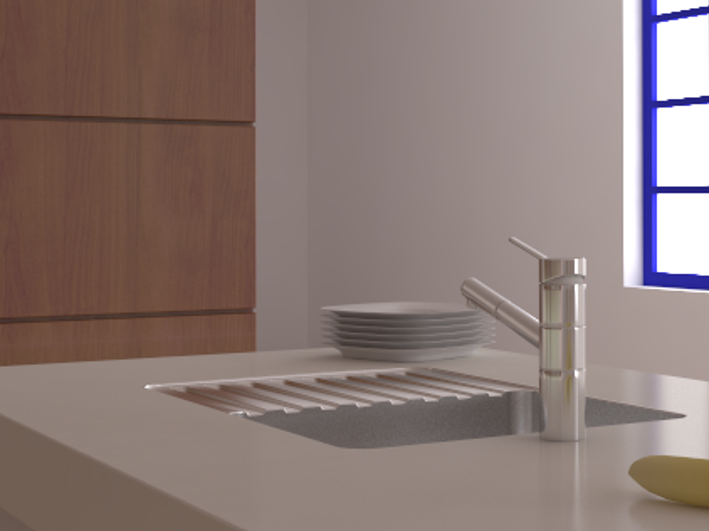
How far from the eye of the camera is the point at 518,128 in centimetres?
646

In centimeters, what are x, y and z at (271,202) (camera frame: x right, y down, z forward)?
(-45, -35, 837)

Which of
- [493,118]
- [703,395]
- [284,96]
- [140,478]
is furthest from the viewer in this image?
[284,96]

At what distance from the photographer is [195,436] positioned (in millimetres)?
1469

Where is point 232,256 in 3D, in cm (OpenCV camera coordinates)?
(-26, -2, 322)

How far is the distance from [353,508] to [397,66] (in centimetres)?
647

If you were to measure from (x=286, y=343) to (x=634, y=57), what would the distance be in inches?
129

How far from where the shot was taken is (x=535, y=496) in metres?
1.13

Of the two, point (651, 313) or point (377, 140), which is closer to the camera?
point (651, 313)

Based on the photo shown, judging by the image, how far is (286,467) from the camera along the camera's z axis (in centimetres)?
128

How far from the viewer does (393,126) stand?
750 centimetres

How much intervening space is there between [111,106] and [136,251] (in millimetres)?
300

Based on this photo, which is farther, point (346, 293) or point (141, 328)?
point (346, 293)

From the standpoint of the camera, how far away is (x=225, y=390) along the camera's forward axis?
1.90 m

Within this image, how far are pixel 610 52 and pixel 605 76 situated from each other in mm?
97

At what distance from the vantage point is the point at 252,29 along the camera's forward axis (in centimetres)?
323

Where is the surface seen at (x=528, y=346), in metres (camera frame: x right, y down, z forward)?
(0.75, 0.35, 6.42)

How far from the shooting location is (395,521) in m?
1.05

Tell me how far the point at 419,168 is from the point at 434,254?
441mm

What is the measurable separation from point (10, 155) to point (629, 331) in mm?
3282

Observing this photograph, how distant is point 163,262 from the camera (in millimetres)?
3160

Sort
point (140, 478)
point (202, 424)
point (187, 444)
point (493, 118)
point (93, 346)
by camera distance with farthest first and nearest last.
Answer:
point (493, 118) > point (93, 346) > point (202, 424) > point (187, 444) > point (140, 478)

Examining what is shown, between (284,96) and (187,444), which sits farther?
(284,96)
